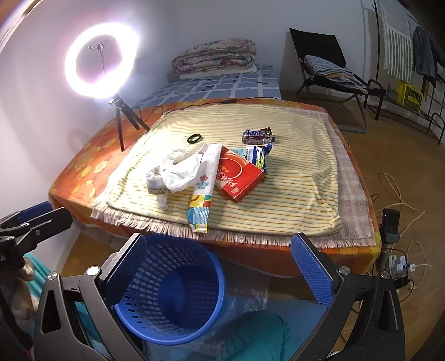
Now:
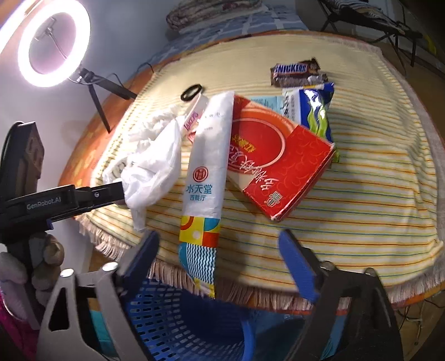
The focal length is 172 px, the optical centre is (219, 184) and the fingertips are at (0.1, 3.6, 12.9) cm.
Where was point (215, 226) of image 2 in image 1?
[209, 198]
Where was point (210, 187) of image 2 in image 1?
[208, 183]
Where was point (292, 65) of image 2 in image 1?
[255, 131]
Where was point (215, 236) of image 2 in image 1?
[209, 202]
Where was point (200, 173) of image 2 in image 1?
[203, 177]
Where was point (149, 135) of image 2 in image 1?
[169, 158]
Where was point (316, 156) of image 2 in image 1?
[254, 175]
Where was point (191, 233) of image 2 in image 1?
[197, 202]
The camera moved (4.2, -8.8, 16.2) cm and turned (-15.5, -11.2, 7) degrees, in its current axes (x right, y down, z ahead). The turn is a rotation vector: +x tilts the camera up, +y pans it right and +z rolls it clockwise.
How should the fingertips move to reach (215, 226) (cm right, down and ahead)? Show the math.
In image 1: (209, 198)
Lens distortion: small
Without the rotation = (209, 198) rotated by (15.5, 11.2, -7) degrees = (242, 150)
Shift in y = 150 − 226 = -76 px
Pixels from centre = 150 − 184 = -34 px
Depth = (focal length × move down − pixels from centre × move ahead) / shift = (172 × (-8.8) − (-34) × 16.2) / (-76) = (-1513.6 − (-550.8)) / (-76) = -962.8 / (-76) = 12.7 cm
Right of the camera = (x − centre x) × depth / focal length = (215 − 219) × 12.7 / 172 = -0.3 cm
Down from the camera = (y − centre y) × depth / focal length = (226 − 184) × 12.7 / 172 = 3.1 cm
From the fingertips = (right, down, depth) − fingertips = (-0.3, 3.1, 12.7) − (0.1, 3.6, 12.9) = (-0.4, -0.5, -0.2) cm
If I closed now, would that point be between the fingertips? yes
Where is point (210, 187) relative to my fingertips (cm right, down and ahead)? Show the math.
In image 1: (208, 183)
Lens distortion: small
Without the rotation = (208, 183) rotated by (15.5, 11.2, -7) degrees = (239, 134)
Shift in y = 134 − 187 = -53 px
Pixels from centre = 134 − 184 = -50 px
Depth = (focal length × move down − pixels from centre × move ahead) / shift = (172 × (-8.8) − (-50) × 16.2) / (-53) = (-1513.6 − (-810)) / (-53) = -703.6 / (-53) = 13.3 cm
Right of the camera = (x − centre x) × depth / focal length = (210 − 219) × 13.3 / 172 = -0.7 cm
Down from the camera = (y − centre y) × depth / focal length = (187 − 184) × 13.3 / 172 = 0.2 cm
From the fingertips = (right, down, depth) − fingertips = (-0.7, 0.2, 13.3) − (0.1, 3.6, 12.9) = (-0.8, -3.4, 0.4) cm
If I closed now, would that point be between the fingertips? no
